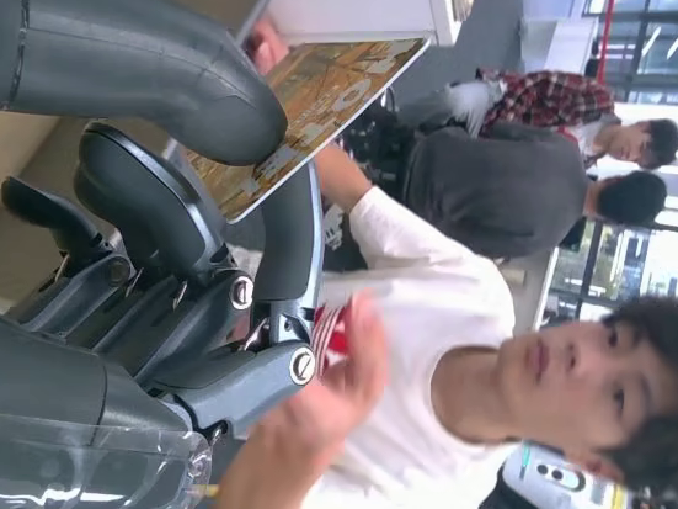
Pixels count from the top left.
Looking through the camera, pixel (48, 138) is about 41.4 cm away.
Of the two, pixel (489, 79) and pixel (548, 499), the farther is pixel (489, 79).
The camera sees pixel (43, 153) at a depth of 39.8 cm.
Pixel (3, 131) is at a depth of 38.9 cm.
The depth of pixel (442, 105) is 201.8 cm.
From the viewpoint of this photo, pixel (38, 176) is 37.6 cm away.
